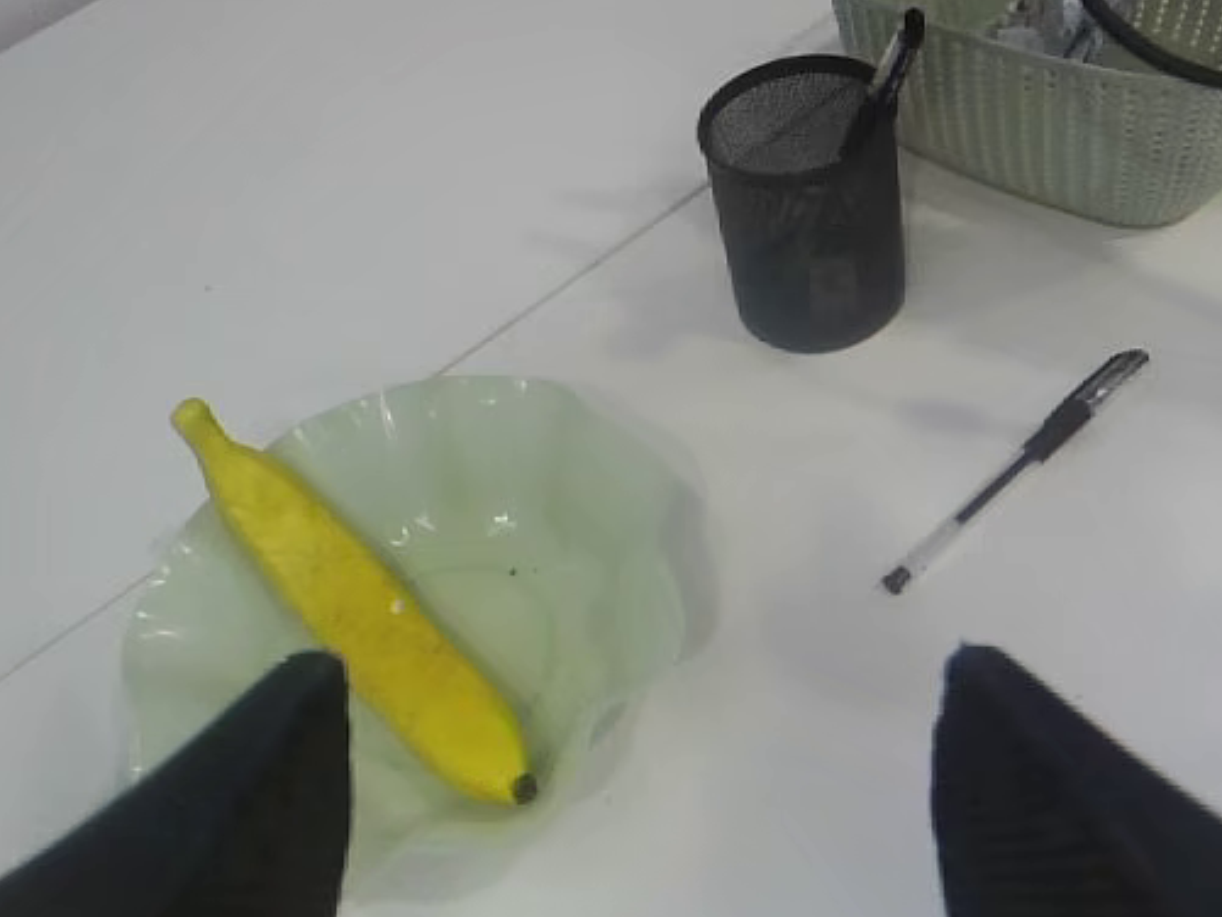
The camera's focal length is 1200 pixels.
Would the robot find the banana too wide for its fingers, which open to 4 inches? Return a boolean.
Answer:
false
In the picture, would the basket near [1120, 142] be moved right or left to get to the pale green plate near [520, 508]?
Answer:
left
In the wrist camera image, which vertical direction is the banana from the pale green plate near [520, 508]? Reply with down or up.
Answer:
down
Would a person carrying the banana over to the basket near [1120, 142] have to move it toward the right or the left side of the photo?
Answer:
right
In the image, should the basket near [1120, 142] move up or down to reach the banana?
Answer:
down
